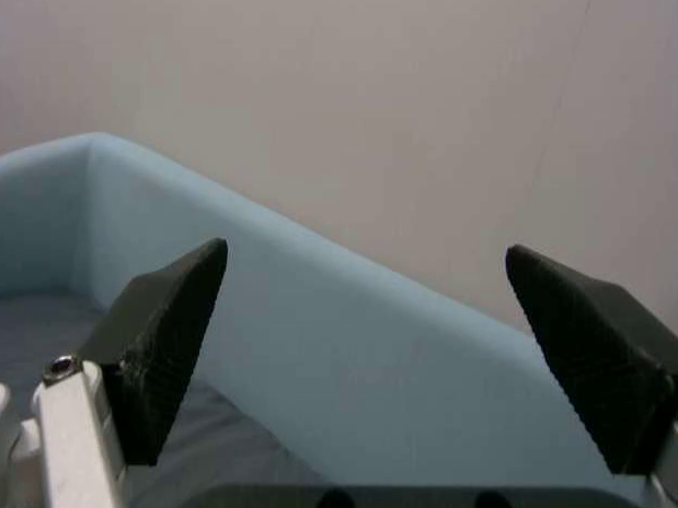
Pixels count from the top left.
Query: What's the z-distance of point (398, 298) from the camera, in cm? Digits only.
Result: 75.6
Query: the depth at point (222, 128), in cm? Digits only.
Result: 103.6
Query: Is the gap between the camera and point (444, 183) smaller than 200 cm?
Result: yes
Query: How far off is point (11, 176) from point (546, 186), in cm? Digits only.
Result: 122.0
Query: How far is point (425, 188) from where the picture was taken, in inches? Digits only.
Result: 33.6
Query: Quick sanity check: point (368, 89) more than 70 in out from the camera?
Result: no
